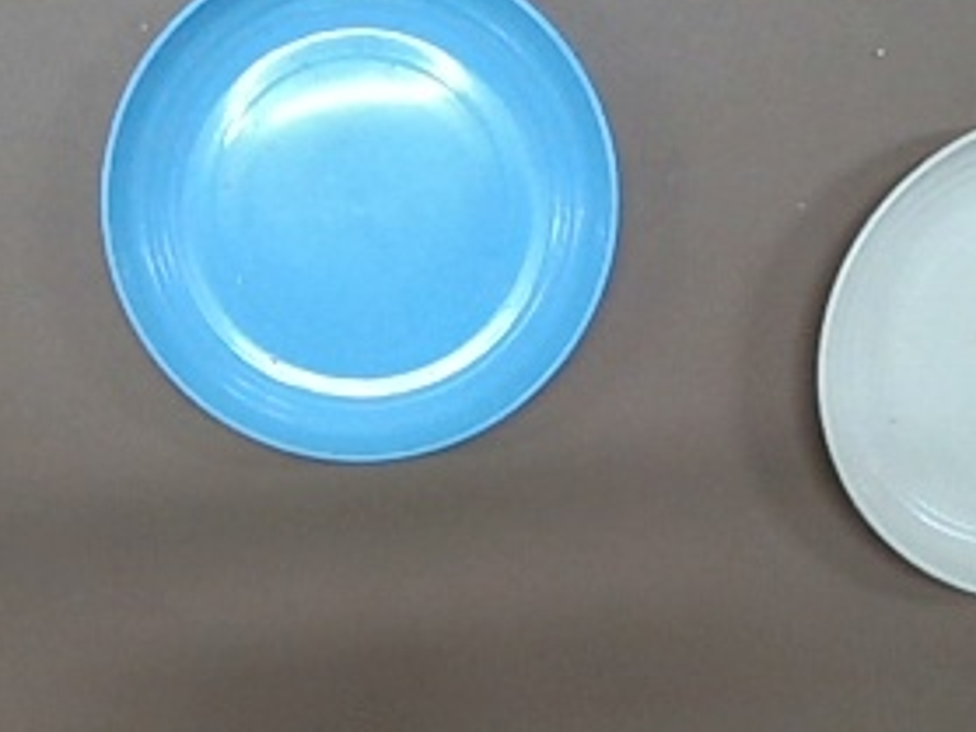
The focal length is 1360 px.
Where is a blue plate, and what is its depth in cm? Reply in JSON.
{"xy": [362, 159], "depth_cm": 53.7}
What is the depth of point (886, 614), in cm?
57.5
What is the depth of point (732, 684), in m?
0.58
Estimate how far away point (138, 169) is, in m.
0.53
